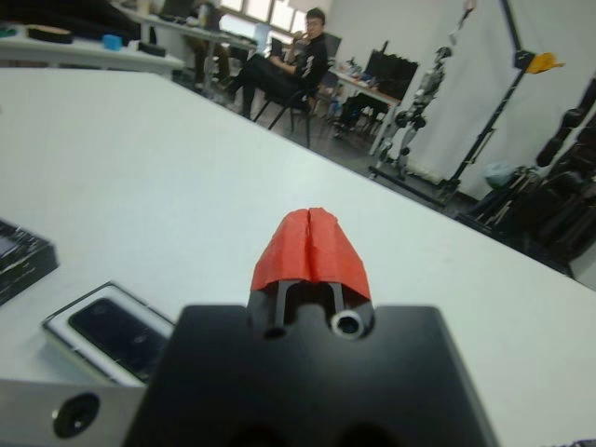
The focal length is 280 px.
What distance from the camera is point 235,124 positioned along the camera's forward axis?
673 mm

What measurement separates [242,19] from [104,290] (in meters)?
4.729

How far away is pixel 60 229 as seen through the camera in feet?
0.831

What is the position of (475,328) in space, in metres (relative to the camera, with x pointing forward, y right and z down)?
(0.327, 0.199, 0.103)

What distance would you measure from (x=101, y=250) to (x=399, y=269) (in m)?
0.337

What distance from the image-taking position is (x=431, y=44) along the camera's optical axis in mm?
3235

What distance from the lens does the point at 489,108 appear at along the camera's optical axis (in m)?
2.915

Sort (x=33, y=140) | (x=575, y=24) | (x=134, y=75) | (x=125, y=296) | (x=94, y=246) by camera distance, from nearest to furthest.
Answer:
(x=125, y=296), (x=94, y=246), (x=33, y=140), (x=134, y=75), (x=575, y=24)

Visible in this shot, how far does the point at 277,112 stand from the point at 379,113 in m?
1.731

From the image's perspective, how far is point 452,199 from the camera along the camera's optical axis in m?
3.188

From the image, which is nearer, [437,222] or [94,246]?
[94,246]

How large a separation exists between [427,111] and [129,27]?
302.9cm

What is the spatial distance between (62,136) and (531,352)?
672mm

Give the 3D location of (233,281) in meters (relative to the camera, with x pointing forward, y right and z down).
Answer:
(0.269, -0.071, 0.039)

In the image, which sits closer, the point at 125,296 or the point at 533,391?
the point at 125,296

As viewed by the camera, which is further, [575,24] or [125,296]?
[575,24]

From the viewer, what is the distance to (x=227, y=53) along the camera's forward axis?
345.1 centimetres

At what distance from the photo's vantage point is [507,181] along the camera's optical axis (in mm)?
2839

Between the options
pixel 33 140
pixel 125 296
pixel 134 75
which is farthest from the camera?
pixel 134 75

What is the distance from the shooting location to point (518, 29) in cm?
259.8

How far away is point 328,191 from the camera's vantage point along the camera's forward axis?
0.516 meters

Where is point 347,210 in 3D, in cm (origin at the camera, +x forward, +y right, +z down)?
(47.6, 7.0, -5.1)

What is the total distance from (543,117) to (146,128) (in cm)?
362.6
